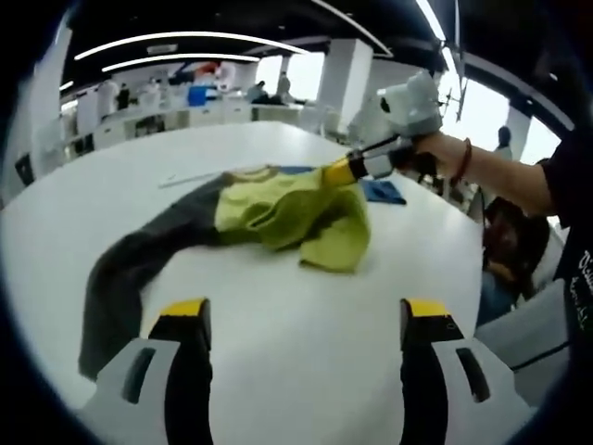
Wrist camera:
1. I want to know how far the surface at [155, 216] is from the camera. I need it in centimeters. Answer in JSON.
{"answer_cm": 25.6}
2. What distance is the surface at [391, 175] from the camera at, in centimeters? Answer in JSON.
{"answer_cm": 63.2}
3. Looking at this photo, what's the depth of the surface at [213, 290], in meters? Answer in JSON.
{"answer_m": 0.189}
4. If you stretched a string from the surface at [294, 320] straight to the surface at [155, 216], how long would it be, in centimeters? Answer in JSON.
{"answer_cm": 26.8}
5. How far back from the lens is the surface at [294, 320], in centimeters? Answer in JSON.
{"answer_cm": 18.2}
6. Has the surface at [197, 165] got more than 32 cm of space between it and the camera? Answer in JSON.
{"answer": true}
